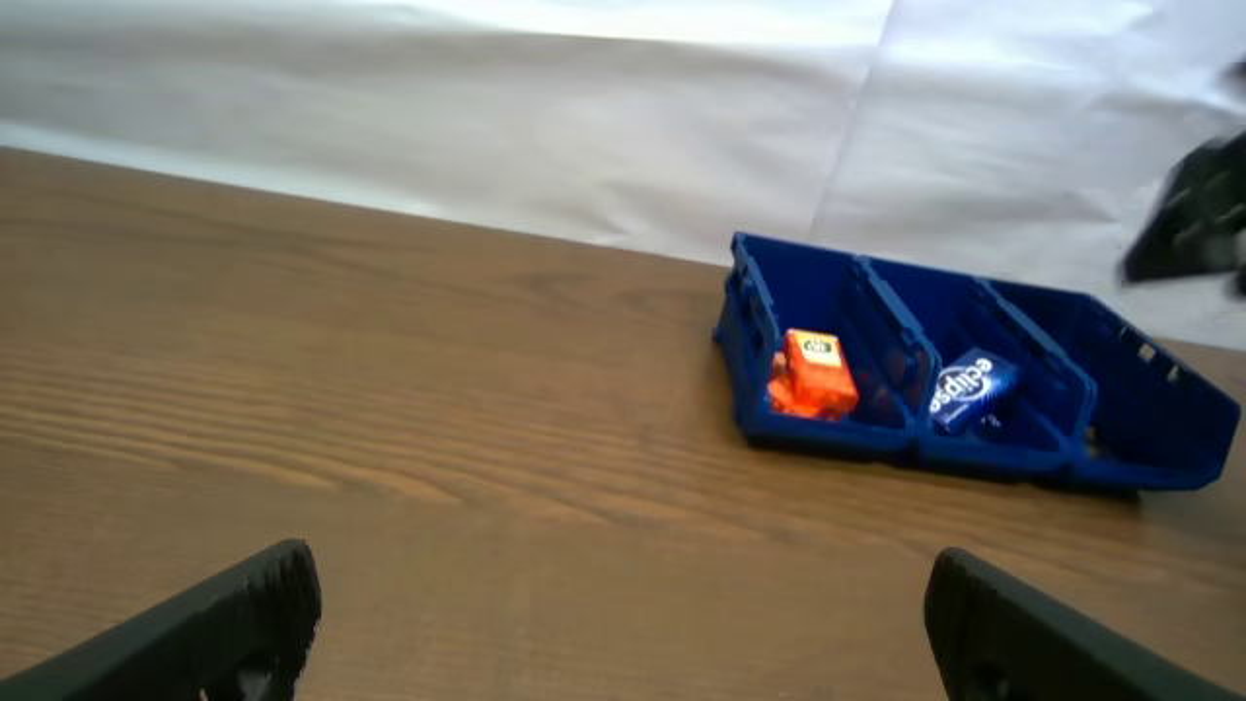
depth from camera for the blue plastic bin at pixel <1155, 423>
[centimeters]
42.0 centimetres

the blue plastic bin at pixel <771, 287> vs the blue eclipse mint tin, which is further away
The blue plastic bin

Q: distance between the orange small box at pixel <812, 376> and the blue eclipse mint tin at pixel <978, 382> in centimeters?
11.2 centimetres

